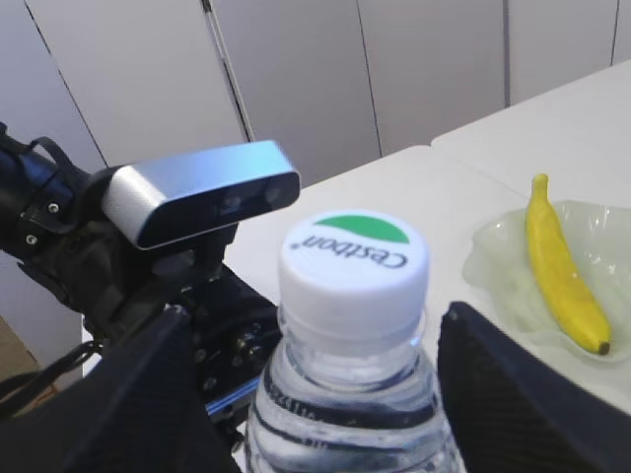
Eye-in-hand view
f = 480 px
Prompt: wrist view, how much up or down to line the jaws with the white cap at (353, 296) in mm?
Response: up: 15

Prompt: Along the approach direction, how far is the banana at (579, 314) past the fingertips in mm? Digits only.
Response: 261

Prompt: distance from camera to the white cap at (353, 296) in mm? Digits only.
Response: 104

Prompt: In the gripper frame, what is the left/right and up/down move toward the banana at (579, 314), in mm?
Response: right: 247, down: 191

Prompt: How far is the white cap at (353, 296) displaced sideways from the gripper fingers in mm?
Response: right: 9

